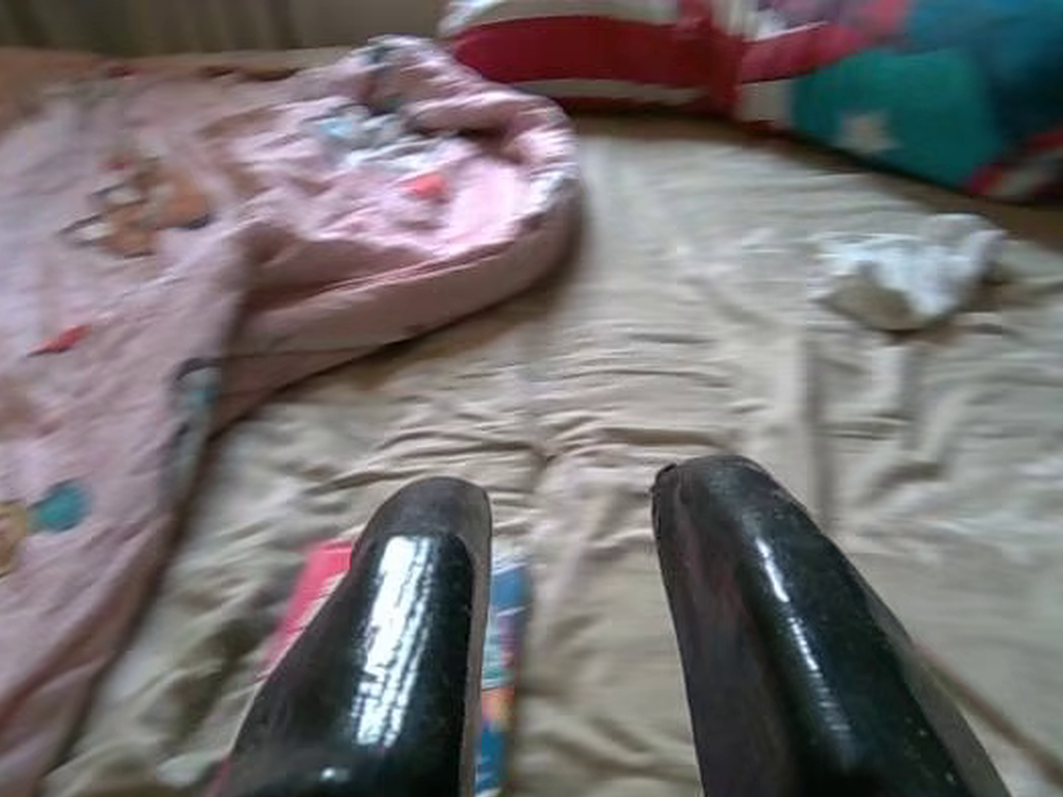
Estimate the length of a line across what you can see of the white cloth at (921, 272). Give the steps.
Real span ≈ 17.1 cm
Edges: (813, 291), (993, 261)
Span in the image = sqrt((993 - 813)^2 + (291 - 261)^2) = 182 px
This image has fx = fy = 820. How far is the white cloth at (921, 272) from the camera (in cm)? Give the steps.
Depth = focal length * real span / span in the image = 820 * 17.1 / 182 = 77.0 cm
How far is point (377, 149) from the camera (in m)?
1.04
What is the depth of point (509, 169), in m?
0.98
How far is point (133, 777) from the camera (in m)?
0.42
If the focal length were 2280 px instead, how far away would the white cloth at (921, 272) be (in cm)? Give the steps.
Depth = focal length * real span / span in the image = 2280 * 17.1 / 182 = 214.2 cm
